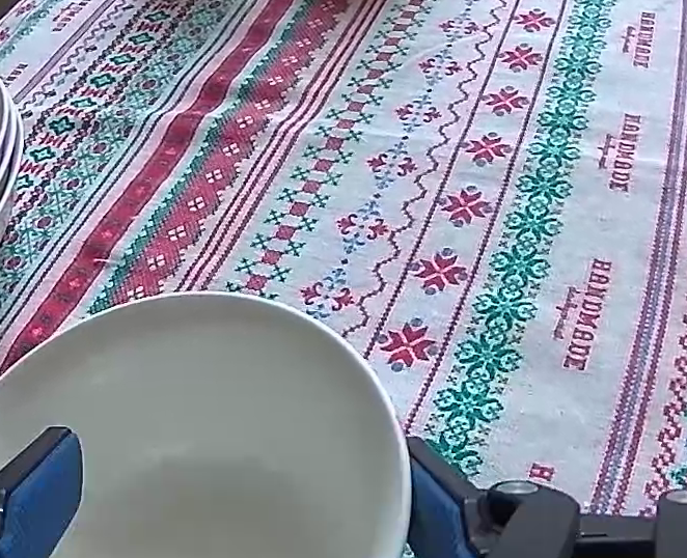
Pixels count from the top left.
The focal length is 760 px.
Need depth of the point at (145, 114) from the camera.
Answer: Estimated at 32.7 cm.
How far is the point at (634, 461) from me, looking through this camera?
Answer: Depth: 18.9 cm.
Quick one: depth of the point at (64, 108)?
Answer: Close to 34.6 cm.
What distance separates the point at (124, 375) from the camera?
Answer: Depth: 16.6 cm.
